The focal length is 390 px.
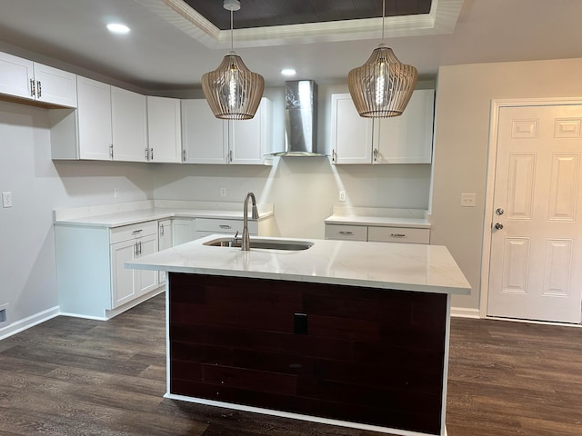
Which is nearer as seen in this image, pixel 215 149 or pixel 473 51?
pixel 473 51

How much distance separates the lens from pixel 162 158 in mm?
4512

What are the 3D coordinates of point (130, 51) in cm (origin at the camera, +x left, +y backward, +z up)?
(133, -327, 138)

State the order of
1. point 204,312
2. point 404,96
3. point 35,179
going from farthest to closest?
point 35,179
point 204,312
point 404,96

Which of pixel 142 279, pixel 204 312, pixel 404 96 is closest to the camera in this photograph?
pixel 404 96

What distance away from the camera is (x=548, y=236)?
3.55 metres

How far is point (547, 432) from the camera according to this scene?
2068 millimetres

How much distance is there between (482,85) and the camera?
140 inches

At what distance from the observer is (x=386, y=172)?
4.32 m

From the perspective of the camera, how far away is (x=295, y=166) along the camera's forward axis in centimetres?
459

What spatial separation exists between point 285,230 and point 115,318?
6.70 feet

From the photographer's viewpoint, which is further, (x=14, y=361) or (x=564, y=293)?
(x=564, y=293)

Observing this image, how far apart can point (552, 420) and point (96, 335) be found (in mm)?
3233

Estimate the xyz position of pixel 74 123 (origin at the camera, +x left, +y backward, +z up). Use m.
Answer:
(1.91, -3.47, 0.84)

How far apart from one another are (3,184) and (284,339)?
263 centimetres

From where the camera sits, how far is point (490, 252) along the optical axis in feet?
12.1

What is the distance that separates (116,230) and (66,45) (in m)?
1.56

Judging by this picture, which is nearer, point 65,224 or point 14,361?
point 14,361

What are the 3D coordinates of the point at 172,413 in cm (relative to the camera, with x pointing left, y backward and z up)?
(66, -220, -109)

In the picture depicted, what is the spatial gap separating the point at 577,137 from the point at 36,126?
470 cm

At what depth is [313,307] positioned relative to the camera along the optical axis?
207cm

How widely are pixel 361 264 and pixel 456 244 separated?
2014mm

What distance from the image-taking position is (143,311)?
151 inches
